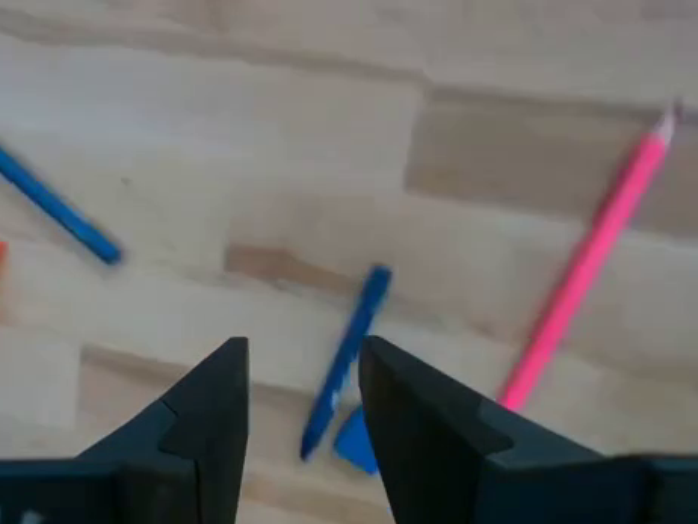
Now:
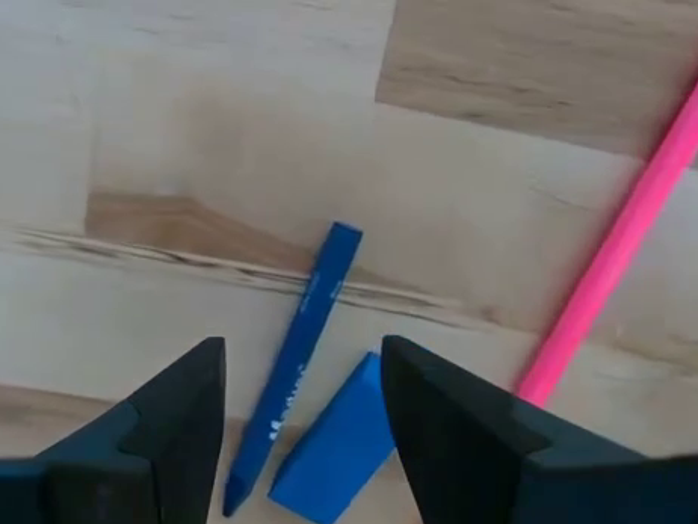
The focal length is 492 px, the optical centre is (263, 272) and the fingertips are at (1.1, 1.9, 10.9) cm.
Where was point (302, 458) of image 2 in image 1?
[354, 423]
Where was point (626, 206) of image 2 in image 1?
[579, 257]
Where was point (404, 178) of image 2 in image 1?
[422, 237]
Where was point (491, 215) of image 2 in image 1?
[483, 261]
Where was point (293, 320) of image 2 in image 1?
[348, 328]
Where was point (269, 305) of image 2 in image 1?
[333, 317]
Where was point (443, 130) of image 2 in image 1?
[447, 208]
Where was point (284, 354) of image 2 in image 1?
[342, 350]
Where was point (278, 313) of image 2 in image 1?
[338, 322]
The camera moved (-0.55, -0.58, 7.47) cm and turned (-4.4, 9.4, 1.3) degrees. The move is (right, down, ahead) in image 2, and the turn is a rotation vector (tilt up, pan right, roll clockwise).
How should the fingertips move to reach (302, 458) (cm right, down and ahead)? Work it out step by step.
Match in image 1: (354, 423)
Lens distortion: small
With the camera's turn undone = (354, 423) rotated by (4.4, -9.4, -1.3) degrees = (274, 379)
Shift in y = 379 - 458 = -79 px
Pixels from centre = 379 - 272 = 107 px
Depth = (focal length · move down - pixels from centre · move ahead) / shift = (492 · (-0.58) - 107 · 7.47) / (-79) = (-285.36 - 799.29) / (-79) = -1084.65 / (-79) = 13.7 cm
Right of the camera = (x - centre x) · depth / focal length = (302 - 263) · 13.7 / 492 = 1.1 cm
Down from the camera = (y - centre y) · depth / focal length = (458 - 272) · 13.7 / 492 = 5.2 cm
From the fingertips = (right, down, depth) - fingertips = (1.1, 5.2, 13.7) - (1.1, 1.9, 10.9) = (0.0, 3.3, 2.8) cm
Between the fingers? no
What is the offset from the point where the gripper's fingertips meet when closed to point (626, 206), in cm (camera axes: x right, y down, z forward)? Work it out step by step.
Match in image 1: (579, 257)
Lens distortion: small
With the camera's turn undone = (579, 257) rotated by (4.4, -9.4, -1.3) degrees = (476, 216)
Shift in x = 476 - 626 = -150 px
Pixels from centre = 476 - 263 = 213 px
Depth = (focal length · move right - pixels from centre · move ahead) / shift = (492 · (-0.55) - 213 · 7.47) / (-150) = (-270.6 - 1591.11) / (-150) = -1861.71 / (-150) = 12.4 cm
Right of the camera ≈ 9.3 cm
Down from the camera ≈ -1.7 cm
From the fingertips = (right, down, depth) - fingertips = (9.3, -1.7, 12.4) - (1.1, 1.9, 10.9) = (8.2, -3.6, 1.5) cm
Between the fingers? no
